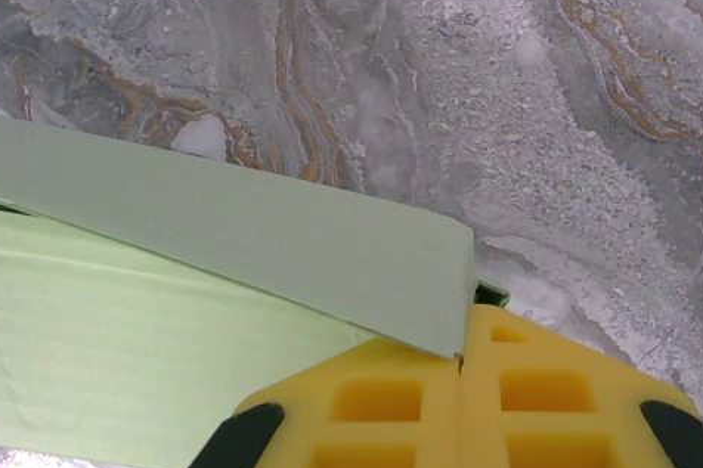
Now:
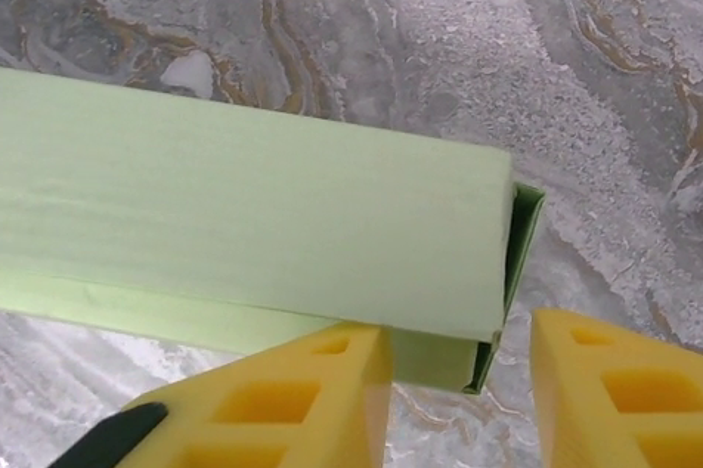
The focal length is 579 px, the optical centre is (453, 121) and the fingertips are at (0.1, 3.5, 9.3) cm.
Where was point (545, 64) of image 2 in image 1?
[572, 130]
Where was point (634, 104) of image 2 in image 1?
[662, 173]
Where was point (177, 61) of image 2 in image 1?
[189, 126]
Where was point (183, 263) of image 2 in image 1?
out of view
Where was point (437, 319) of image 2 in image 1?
out of view
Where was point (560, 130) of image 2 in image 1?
[586, 202]
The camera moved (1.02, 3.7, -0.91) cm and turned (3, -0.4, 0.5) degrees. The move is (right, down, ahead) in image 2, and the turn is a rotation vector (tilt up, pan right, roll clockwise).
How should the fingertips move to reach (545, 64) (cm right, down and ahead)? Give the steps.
In image 1: (572, 130)
Lens distortion: small
Without the rotation = (572, 130) rotated by (-3, 0.4, -0.5) degrees = (577, 159)
Shift in y = 159 - 64 = 95 px
Pixels from centre = 159 - 121 = 38 px
Depth = (focal length * move down - pixels from centre * move ahead) / shift = (579 * 3.7 - 38 * (-0.91)) / 95 = (2142.3 - (-34.58)) / 95 = 2176.88 / 95 = 22.9 cm
Right of the camera = (x - centre x) * depth / focal length = (545 - 453) * 22.9 / 579 = 3.6 cm
Down from the camera = (y - centre y) * depth / focal length = (64 - 121) * 22.9 / 579 = -2.3 cm
Offset = (right, down, depth) - fingertips = (3.6, -2.3, 22.9) - (0.1, 3.5, 9.3) = (3.5, -5.8, 13.6) cm
Between the fingers? no
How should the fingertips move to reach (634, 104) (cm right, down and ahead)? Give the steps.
In image 1: (662, 173)
Lens distortion: small
Without the rotation = (662, 173) rotated by (-3, 0.4, -0.5) degrees = (668, 202)
Shift in y = 202 - 104 = 98 px
Pixels from centre = 202 - 121 = 81 px
Depth = (focal length * move down - pixels from centre * move ahead) / shift = (579 * 3.7 - 81 * (-0.91)) / 98 = (2142.3 - (-73.71)) / 98 = 2216.01 / 98 = 22.6 cm
Right of the camera = (x - centre x) * depth / focal length = (634 - 453) * 22.6 / 579 = 7.1 cm
Down from the camera = (y - centre y) * depth / focal length = (104 - 121) * 22.6 / 579 = -0.7 cm
Offset = (right, down, depth) - fingertips = (7.1, -0.7, 22.6) - (0.1, 3.5, 9.3) = (7.0, -4.2, 13.3) cm
Between the fingers? no
